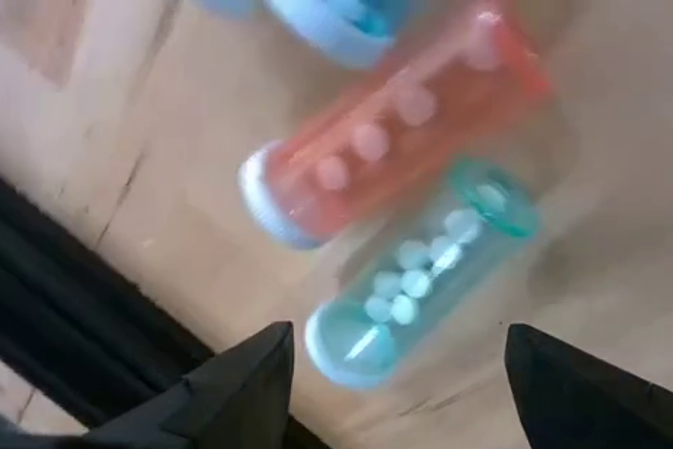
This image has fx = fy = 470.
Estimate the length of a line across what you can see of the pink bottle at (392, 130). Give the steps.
Physical size ≈ 2.7 cm
Edge pixels: (361, 86), (429, 181)
Size in pixels = √((429 − 361)² + (181 − 86)²) = 117 px
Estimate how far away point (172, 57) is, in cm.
12.1
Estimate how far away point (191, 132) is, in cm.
13.2
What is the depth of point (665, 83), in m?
0.09
